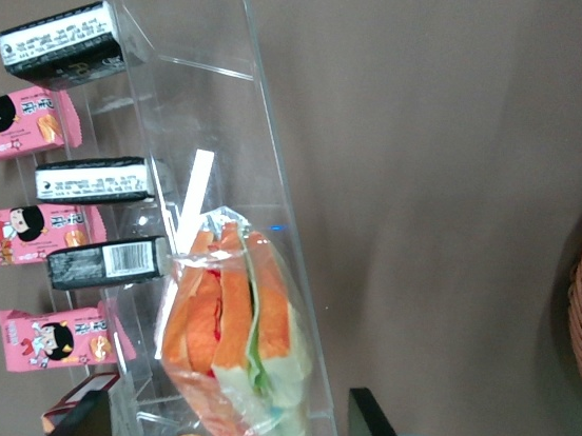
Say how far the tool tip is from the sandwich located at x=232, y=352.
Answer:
approx. 0.022 m
